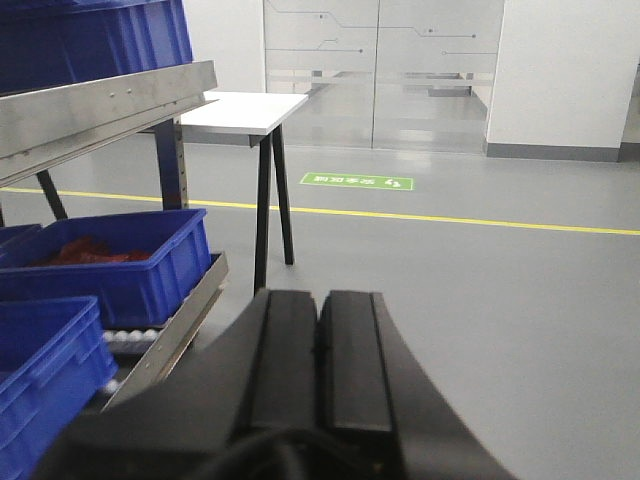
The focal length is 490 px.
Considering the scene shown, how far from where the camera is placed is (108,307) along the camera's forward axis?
112.5cm

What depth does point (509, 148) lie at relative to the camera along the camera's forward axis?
12.205 feet

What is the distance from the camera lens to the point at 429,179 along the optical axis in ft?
10.61

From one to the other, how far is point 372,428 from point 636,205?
3.30 meters

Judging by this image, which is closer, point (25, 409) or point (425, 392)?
point (425, 392)

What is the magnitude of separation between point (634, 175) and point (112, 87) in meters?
3.60

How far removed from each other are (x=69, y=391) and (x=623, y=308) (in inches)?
71.59

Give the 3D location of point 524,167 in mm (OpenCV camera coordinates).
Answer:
(1540, -359, 3515)

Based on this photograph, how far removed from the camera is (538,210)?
2726mm

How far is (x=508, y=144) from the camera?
3716mm

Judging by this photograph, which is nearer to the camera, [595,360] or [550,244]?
[595,360]

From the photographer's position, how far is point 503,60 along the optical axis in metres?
3.56

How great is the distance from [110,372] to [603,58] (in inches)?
149.28

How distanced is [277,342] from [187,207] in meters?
1.46

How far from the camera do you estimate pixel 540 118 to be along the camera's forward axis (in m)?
3.63

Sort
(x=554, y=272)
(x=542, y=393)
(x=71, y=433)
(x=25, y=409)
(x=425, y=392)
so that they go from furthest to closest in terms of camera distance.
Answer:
(x=554, y=272) > (x=542, y=393) > (x=25, y=409) > (x=425, y=392) > (x=71, y=433)

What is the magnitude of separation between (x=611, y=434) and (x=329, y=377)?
1477 millimetres

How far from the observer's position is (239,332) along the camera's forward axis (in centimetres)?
9.7

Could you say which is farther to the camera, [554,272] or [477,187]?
[477,187]

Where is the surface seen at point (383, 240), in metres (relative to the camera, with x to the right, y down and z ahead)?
(0.358, 0.109, 2.342)

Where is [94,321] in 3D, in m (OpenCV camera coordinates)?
(-0.405, 0.197, 0.931)

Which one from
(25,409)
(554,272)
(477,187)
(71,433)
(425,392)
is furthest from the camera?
(477,187)

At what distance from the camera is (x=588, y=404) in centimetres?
134.1
